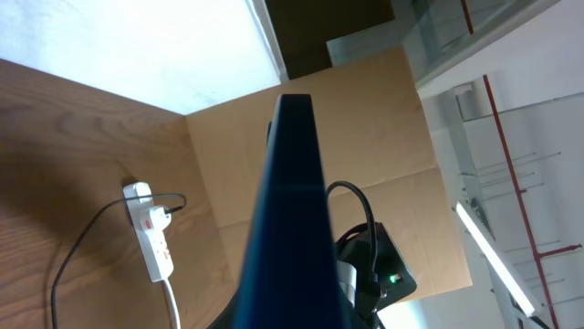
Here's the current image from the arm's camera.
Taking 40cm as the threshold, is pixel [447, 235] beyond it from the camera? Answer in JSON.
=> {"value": true}
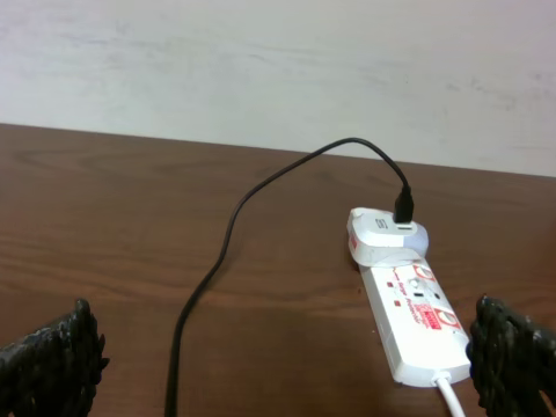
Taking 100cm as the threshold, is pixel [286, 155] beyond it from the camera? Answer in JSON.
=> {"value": false}
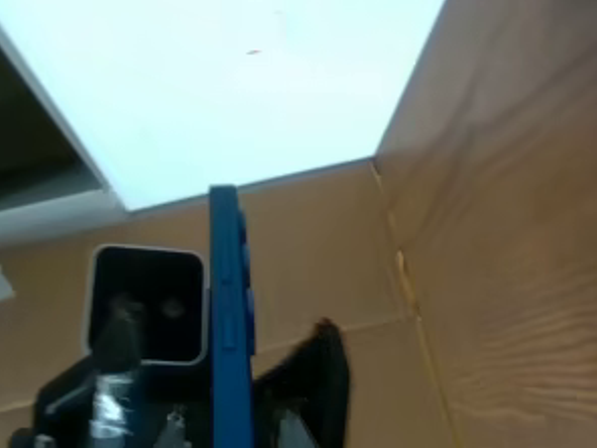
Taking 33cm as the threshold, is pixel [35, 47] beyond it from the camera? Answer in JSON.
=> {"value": true}
